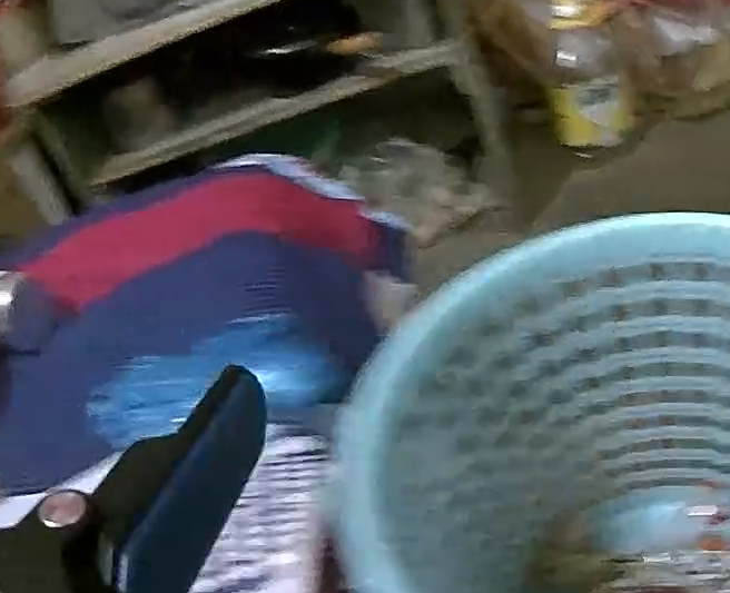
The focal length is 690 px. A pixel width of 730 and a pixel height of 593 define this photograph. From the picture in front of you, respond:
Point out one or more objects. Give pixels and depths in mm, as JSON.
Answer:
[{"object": "wooden shelf", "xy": [284, 47], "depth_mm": 1036}]

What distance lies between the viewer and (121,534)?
0.082m

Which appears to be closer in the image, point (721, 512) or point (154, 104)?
point (721, 512)

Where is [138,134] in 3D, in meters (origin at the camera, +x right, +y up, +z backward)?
(-0.423, 0.277, -1.186)

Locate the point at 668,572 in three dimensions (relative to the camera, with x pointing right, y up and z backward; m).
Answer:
(0.185, -0.189, -0.392)

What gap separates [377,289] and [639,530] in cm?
24.8

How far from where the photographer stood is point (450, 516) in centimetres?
33.3

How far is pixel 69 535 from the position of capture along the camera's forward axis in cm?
7.8

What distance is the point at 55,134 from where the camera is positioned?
1093 mm

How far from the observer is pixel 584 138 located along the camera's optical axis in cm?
125.4

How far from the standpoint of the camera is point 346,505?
26.2cm

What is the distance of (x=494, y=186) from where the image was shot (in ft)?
3.982

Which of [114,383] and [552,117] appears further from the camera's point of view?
[552,117]

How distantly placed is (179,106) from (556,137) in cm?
77.0

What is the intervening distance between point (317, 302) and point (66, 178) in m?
0.898

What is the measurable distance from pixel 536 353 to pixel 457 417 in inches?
2.38

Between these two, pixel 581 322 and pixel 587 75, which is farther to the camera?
pixel 587 75

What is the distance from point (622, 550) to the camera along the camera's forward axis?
1.362 ft
